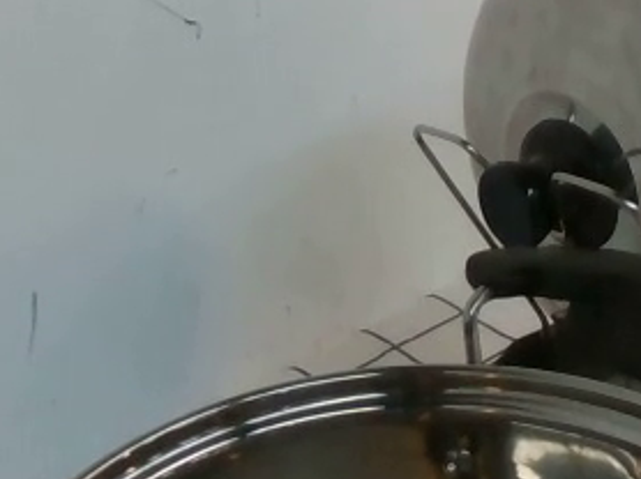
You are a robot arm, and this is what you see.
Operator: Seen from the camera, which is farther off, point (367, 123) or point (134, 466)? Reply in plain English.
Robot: Point (367, 123).
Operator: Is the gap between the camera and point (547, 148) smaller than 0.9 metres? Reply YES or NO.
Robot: YES
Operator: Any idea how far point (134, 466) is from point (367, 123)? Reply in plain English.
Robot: Somewhere around 0.330 metres.
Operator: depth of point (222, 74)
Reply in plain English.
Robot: Maybe 0.657 metres.
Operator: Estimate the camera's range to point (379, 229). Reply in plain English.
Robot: It's roughly 0.754 metres from the lens.
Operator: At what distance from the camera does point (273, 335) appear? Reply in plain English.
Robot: Depth: 0.719 metres.
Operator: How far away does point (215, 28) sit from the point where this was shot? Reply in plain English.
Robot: About 0.646 metres.
